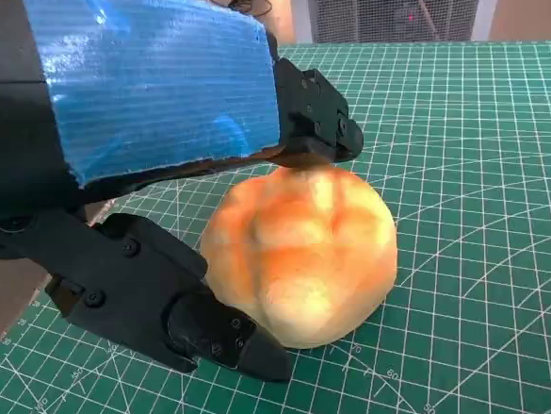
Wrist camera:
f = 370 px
Q: When you look at this picture and think about how far things are from the camera, which would you say is nearer, the bun seen at (304, 256) or pixel (479, 6)?
A: The bun seen at (304, 256) is closer.
Q: Which lies at the greater depth: pixel (282, 324) or pixel (453, 112)?
A: Pixel (453, 112), by depth.
Q: please estimate depth for pixel (110, 364)
A: It's roughly 0.152 m from the lens.
Q: What's the range from the camera to pixel (189, 373)?
A: I'd say 0.144 m.
